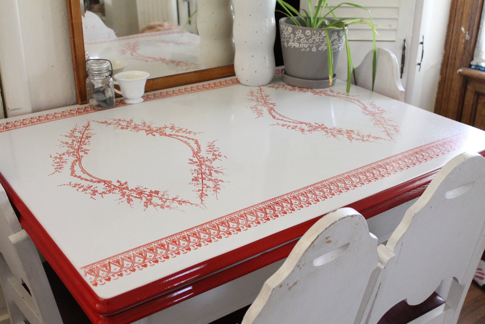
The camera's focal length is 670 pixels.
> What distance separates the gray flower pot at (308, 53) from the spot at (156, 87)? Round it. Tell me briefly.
Approximately 0.4 m.
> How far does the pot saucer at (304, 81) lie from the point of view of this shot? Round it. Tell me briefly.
About 1.6 m from the camera.
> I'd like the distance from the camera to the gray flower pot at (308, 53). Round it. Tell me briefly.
The camera is 1.6 m from the gray flower pot at (308, 53).
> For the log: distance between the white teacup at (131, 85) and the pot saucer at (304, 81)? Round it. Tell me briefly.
Best guess: 0.4 m.
